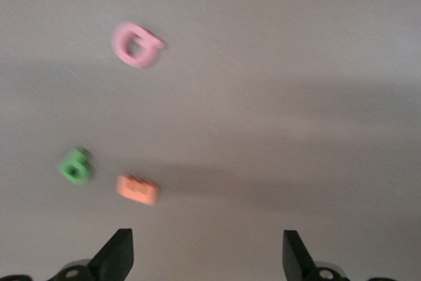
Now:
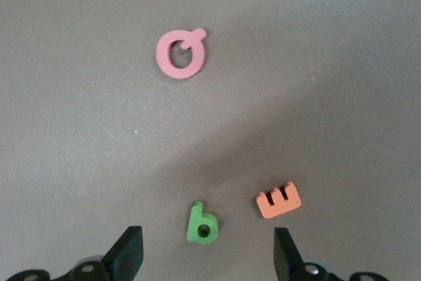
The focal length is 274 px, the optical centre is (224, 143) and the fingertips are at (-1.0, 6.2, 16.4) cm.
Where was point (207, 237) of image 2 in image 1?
[73, 177]
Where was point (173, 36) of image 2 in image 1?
[137, 31]
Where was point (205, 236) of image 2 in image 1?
[72, 176]
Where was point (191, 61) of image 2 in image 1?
[138, 57]
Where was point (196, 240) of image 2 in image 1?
[63, 173]
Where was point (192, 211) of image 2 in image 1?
[73, 152]
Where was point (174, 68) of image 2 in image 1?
[123, 53]
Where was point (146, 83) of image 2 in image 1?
[99, 43]
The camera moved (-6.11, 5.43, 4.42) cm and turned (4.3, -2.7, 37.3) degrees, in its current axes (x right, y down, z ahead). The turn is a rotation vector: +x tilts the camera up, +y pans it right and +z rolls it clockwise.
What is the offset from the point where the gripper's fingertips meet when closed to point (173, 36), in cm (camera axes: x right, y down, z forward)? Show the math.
Same point in image 1: (137, 31)
Lens distortion: small
Corrected for the turn = (137, 31) rotated by (-4.3, 2.7, -37.3) degrees = (110, 123)
Disparity in y = 123 − 36 = 87 px
Pixels from centre = 123 − 143 = -20 px
Depth = (focal length × move down − pixels from centre × move ahead) ÷ disparity = (274 × 5.43 − (-20) × 4.42) ÷ 87 = (1487.82 − (-88.4)) ÷ 87 = 1576.22 ÷ 87 = 18.1 cm
Right of the camera = (x − centre x) × depth ÷ focal length = (173 − 224) × 18.1 ÷ 274 = -3.4 cm
Down from the camera = (y − centre y) × depth ÷ focal length = (36 − 143) × 18.1 ÷ 274 = -7.1 cm
From the fingertips = (right, down, depth) − fingertips = (-3.4, -7.1, 18.1) − (-1.0, 6.2, 16.4) = (-2.4, -13.3, 1.7) cm
Between the fingers? no
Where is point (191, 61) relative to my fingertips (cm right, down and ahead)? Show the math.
Same point in image 1: (138, 57)
Lens distortion: small
Corrected for the turn = (138, 57) rotated by (-4.3, 2.7, -37.3) degrees = (125, 142)
Disparity in y = 142 − 61 = 81 px
Pixels from centre = 142 − 143 = -1 px
Depth = (focal length × move down − pixels from centre × move ahead) ÷ disparity = (274 × 5.43 − (-1) × 4.42) ÷ 81 = (1487.82 − (-4.42)) ÷ 81 = 1492.24 ÷ 81 = 18.4 cm
Right of the camera = (x − centre x) × depth ÷ focal length = (191 − 224) × 18.4 ÷ 274 = -2.2 cm
Down from the camera = (y − centre y) × depth ÷ focal length = (61 − 143) × 18.4 ÷ 274 = -5.5 cm
From the fingertips = (right, down, depth) − fingertips = (-2.2, -5.5, 18.4) − (-1.0, 6.2, 16.4) = (-1.2, -11.7, 2.0) cm
Between the fingers? no
